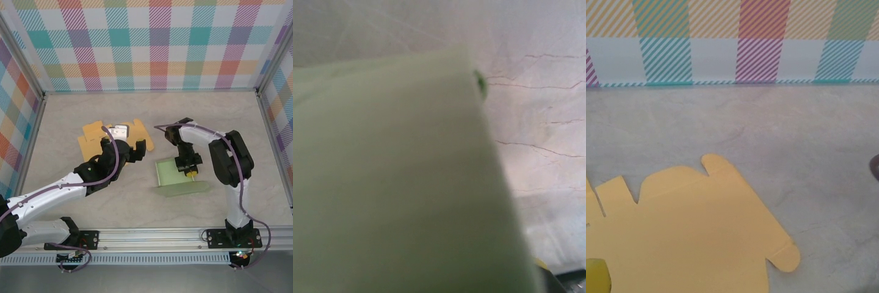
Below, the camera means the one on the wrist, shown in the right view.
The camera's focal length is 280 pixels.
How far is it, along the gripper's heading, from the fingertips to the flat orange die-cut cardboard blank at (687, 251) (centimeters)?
17.8
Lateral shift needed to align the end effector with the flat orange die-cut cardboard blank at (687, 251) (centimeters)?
left: 6.9
